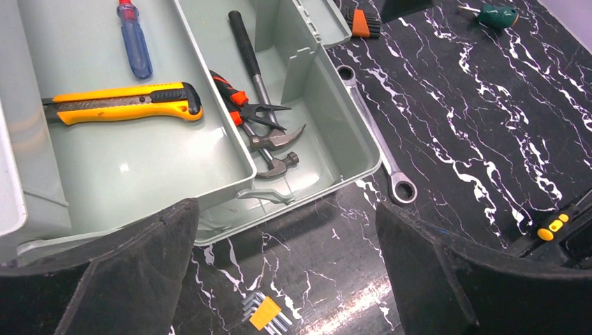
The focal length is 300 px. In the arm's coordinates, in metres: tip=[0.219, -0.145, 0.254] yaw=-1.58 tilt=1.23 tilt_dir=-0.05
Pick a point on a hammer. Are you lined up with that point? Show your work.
Hammer: at (269, 139)
Spot straight below the gripper: (266, 251)
Offset right in the image: about -0.001 m
Offset up in the image: about 0.138 m
Image right, in the arm's axes = (cos(yaw), sin(yaw)) = (cos(-1.58), sin(-1.58)) = (-0.009, -1.000)
Image up, in the arm's axes = (-sin(yaw), cos(yaw)) = (1.000, -0.009)
Move = offset right * image right + offset up * image up = -0.001 * (-0.009, -1.000) + 0.138 * (1.000, -0.009) = (0.138, 0.000) m
Target = tip + move = (0.219, -0.145) + (0.138, 0.000) = (0.357, -0.145) m
Distance to move = sqrt(0.138^2 + 0.000^2) = 0.138 m
Lined up (within 0.02 m)? 0.138 >= 0.02, so no
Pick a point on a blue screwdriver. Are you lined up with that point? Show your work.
Blue screwdriver: at (134, 42)
Spot straight below the gripper: (266, 251)
Offset right in the image: about -0.138 m
Offset up in the image: about 0.181 m
Image right, in the arm's axes = (cos(yaw), sin(yaw)) = (cos(-1.58), sin(-1.58)) = (-0.009, -1.000)
Image up, in the arm's axes = (-sin(yaw), cos(yaw)) = (1.000, -0.009)
Move = offset right * image right + offset up * image up = -0.138 * (-0.009, -1.000) + 0.181 * (1.000, -0.009) = (0.182, 0.136) m
Target = tip + move = (0.219, -0.145) + (0.182, 0.136) = (0.401, -0.009) m
Distance to move = sqrt(0.182^2 + 0.136^2) = 0.227 m
Lined up (within 0.02 m)? 0.227 >= 0.02, so no
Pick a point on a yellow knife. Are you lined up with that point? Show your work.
Yellow knife: at (126, 102)
Spot straight below the gripper: (266, 251)
Offset right in the image: about -0.135 m
Offset up in the image: about 0.116 m
Image right, in the arm's axes = (cos(yaw), sin(yaw)) = (cos(-1.58), sin(-1.58)) = (-0.009, -1.000)
Image up, in the arm's axes = (-sin(yaw), cos(yaw)) = (1.000, -0.009)
Move = offset right * image right + offset up * image up = -0.135 * (-0.009, -1.000) + 0.116 * (1.000, -0.009) = (0.117, 0.134) m
Target = tip + move = (0.219, -0.145) + (0.117, 0.134) = (0.336, -0.011) m
Distance to move = sqrt(0.117^2 + 0.134^2) = 0.178 m
Lined up (within 0.02 m)? 0.178 >= 0.02, so no
